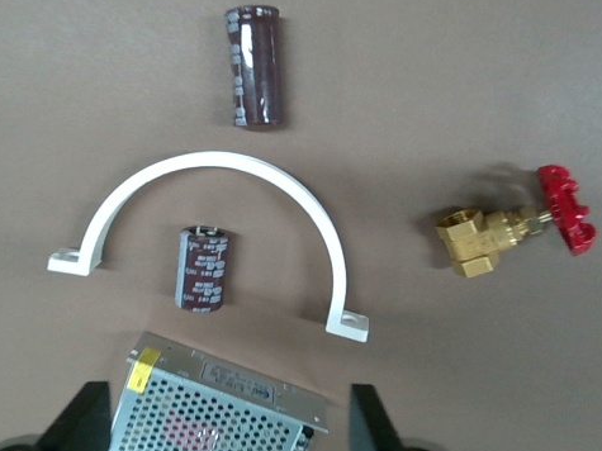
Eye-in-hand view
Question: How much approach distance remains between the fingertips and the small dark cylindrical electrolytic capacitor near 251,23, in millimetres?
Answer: Close to 107 millimetres.

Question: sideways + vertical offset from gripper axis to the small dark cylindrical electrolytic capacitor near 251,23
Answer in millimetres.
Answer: It's 6 millimetres to the right and 163 millimetres up in the gripper's frame.

